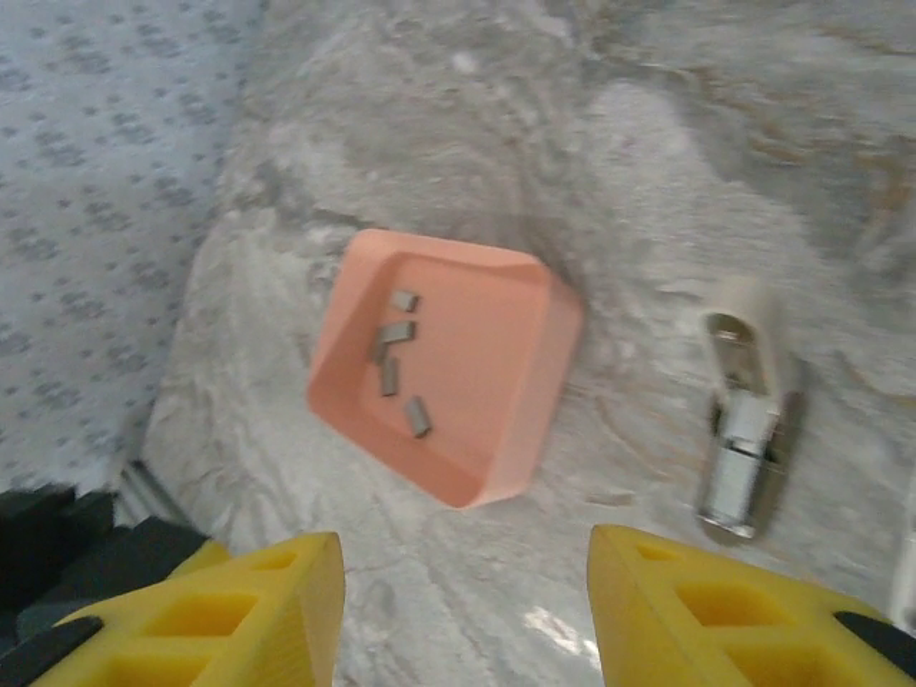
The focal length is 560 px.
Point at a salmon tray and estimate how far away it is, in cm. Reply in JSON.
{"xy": [501, 359], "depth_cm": 32.5}
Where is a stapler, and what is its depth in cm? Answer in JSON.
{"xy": [744, 415], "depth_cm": 21.1}
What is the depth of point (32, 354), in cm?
66.8
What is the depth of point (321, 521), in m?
0.420
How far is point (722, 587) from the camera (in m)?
0.071
